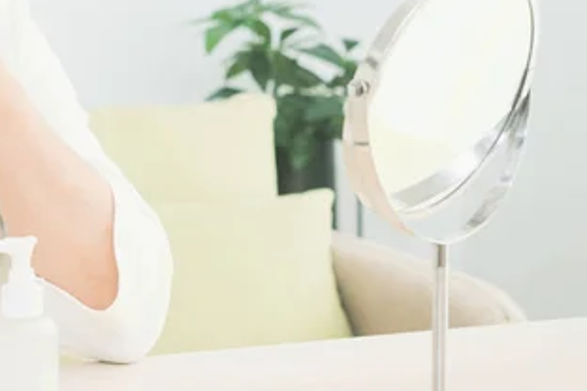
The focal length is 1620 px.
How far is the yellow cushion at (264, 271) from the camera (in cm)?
222.3
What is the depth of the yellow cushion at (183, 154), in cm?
239.3
